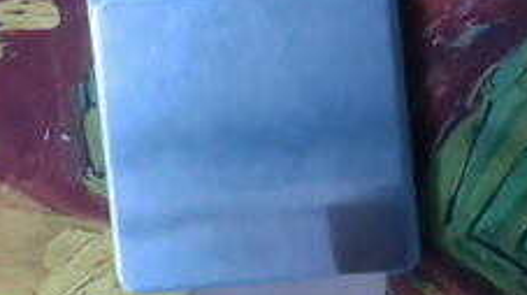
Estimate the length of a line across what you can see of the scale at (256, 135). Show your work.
Actual span ≈ 10.0 cm
Opposite edges: (100, 116), (405, 86)
Span in the image = √((405 − 100)² + (116 − 86)²) = 306 px
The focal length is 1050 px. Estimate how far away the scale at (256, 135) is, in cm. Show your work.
Depth = focal length × actual span ÷ span in the image = 1050 × 10.0 ÷ 306 = 34.3 cm
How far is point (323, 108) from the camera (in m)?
0.339
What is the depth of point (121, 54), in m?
0.342
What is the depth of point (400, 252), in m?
0.342
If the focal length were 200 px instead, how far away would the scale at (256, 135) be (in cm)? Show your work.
Depth = focal length × actual span ÷ span in the image = 200 × 10.0 ÷ 306 = 6.5 cm
